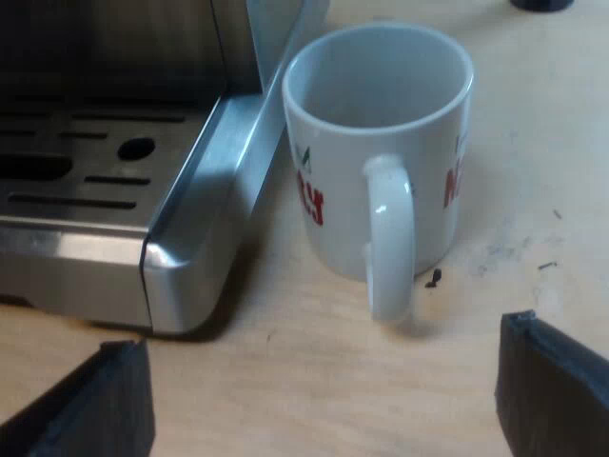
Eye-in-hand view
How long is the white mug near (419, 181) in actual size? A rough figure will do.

12 centimeters

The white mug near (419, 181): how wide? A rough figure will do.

8 centimeters

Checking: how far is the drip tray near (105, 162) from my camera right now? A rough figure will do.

29 centimeters

